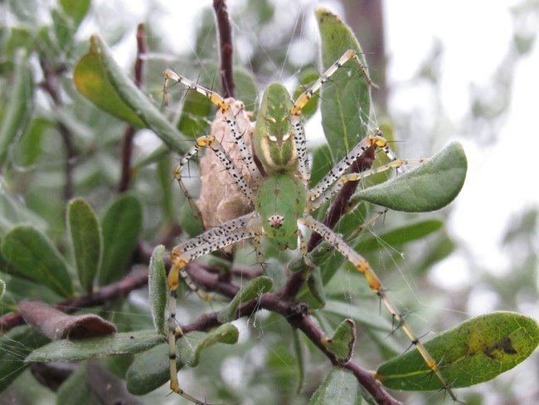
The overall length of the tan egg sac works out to 0.016 meters.
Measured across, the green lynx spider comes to 0.032 meters.
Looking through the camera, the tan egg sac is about 0.115 meters away.
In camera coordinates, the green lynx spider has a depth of 0.109 meters.
